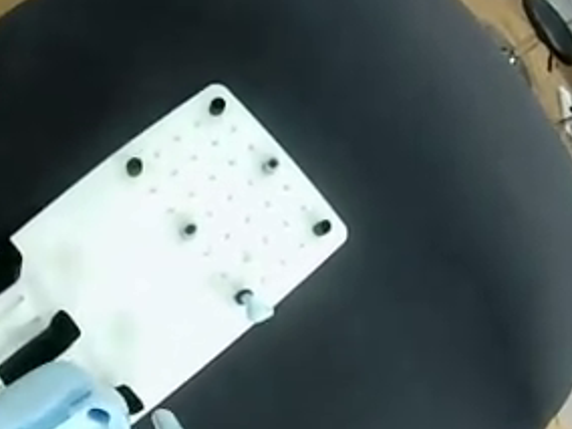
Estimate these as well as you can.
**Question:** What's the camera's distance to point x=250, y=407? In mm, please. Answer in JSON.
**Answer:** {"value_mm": 288}

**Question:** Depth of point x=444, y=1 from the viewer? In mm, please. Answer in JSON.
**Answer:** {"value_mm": 476}

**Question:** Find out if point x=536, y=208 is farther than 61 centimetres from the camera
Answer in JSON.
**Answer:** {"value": false}

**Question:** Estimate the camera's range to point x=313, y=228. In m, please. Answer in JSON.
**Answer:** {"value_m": 0.330}

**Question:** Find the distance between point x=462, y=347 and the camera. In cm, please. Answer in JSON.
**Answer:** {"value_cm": 36.2}

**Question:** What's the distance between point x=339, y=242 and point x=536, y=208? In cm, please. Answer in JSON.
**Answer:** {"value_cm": 27.9}

